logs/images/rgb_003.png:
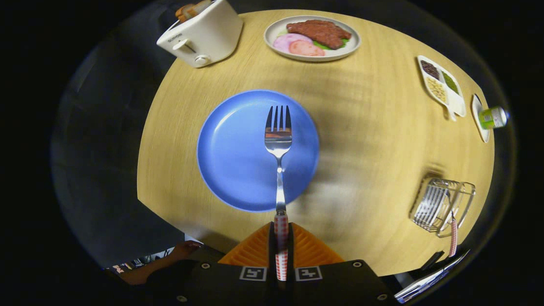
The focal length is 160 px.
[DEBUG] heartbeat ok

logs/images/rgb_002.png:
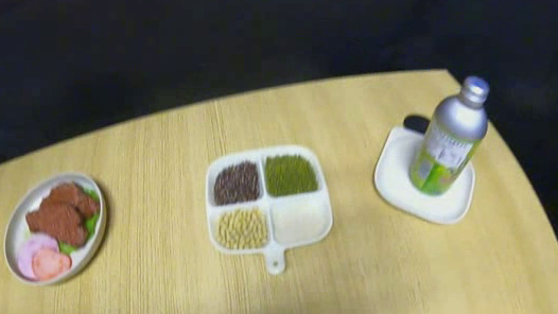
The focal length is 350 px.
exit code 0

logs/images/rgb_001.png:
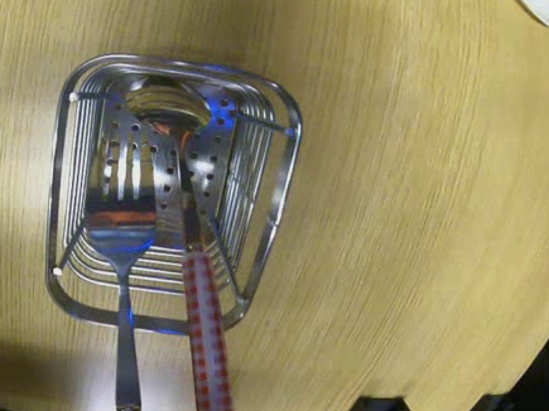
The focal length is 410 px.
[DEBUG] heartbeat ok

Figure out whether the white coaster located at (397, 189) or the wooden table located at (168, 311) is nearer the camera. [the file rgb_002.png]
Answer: wooden table
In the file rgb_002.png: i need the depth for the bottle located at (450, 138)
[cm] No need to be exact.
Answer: 33
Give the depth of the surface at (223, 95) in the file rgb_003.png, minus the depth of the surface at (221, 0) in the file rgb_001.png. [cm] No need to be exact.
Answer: 10
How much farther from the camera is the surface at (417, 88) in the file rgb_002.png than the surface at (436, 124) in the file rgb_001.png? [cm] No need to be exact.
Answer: 34
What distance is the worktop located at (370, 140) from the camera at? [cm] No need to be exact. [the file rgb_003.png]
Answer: 22
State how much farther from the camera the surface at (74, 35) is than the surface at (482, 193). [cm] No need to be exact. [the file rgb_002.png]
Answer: 8
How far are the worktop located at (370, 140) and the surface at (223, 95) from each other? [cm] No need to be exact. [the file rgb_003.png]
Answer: 29
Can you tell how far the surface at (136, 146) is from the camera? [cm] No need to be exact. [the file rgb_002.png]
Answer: 57
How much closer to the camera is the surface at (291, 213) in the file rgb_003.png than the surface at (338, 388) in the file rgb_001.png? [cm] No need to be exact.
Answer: 5
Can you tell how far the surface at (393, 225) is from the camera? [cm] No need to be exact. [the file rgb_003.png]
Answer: 19
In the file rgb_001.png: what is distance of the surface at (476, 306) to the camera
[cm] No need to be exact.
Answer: 30
